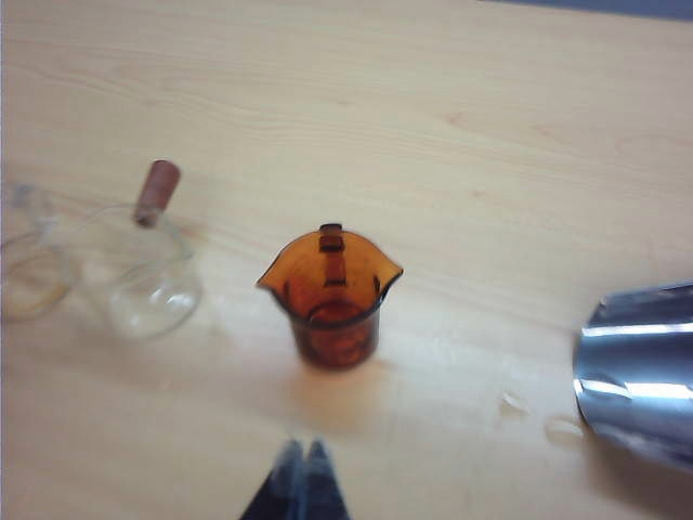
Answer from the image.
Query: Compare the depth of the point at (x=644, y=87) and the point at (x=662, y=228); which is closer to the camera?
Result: The point at (x=662, y=228)
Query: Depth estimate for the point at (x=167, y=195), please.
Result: ~0.305 m
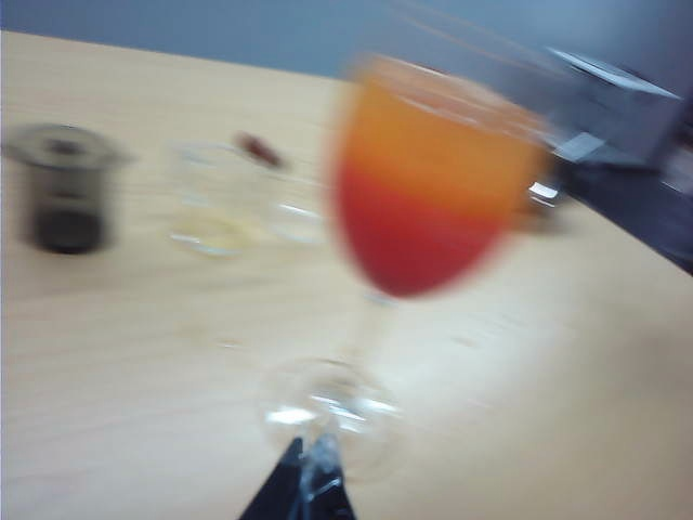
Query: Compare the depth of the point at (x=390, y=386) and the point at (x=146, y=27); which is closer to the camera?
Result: The point at (x=390, y=386)
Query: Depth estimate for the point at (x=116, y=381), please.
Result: ~0.245 m
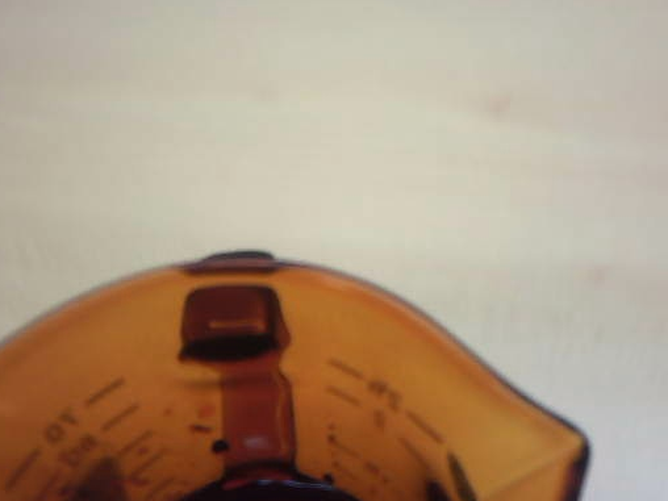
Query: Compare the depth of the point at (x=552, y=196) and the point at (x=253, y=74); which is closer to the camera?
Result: The point at (x=552, y=196)
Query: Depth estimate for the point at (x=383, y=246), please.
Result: ~0.183 m
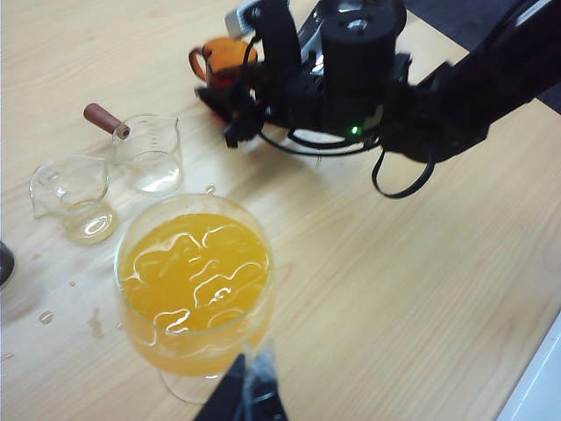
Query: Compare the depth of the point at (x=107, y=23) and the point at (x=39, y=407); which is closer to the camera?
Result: The point at (x=39, y=407)
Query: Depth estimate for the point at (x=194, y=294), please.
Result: ~0.181 m
